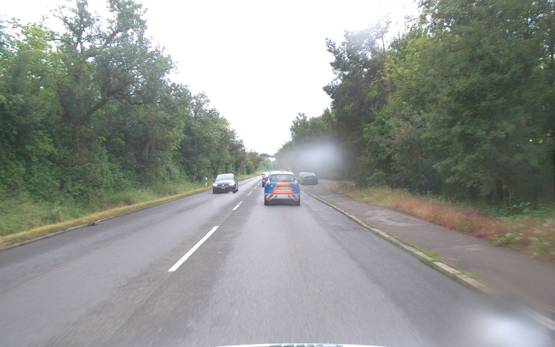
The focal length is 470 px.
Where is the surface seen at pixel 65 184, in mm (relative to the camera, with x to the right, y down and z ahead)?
(-10032, 629, 21649)

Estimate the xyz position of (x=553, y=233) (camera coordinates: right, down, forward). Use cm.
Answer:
(464, 102, 798)

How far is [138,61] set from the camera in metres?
21.2

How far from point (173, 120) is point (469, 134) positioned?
82.9ft

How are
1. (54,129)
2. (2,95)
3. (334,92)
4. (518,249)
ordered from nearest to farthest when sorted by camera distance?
1. (518,249)
2. (2,95)
3. (54,129)
4. (334,92)

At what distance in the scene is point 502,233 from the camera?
9.43m

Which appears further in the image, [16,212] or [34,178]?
[34,178]

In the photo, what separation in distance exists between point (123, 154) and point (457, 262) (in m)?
28.9

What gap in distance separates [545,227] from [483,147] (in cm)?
534

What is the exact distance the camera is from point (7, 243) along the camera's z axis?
10.5 metres

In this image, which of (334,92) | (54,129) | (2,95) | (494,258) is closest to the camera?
(494,258)

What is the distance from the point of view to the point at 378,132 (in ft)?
86.6

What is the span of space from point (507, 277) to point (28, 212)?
1496 centimetres

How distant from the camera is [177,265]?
775 centimetres

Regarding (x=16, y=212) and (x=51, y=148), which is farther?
(x=51, y=148)

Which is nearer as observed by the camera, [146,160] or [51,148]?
[51,148]

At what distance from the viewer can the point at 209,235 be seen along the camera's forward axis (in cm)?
1135

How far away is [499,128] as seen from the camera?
1354 cm

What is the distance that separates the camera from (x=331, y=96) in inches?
1168

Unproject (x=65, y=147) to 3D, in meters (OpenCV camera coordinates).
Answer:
(-10.54, -1.06, 22.68)

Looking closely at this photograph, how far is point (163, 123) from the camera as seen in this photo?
34845 mm

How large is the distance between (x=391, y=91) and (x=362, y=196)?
1106cm

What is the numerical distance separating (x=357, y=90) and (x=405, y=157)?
11.5 meters
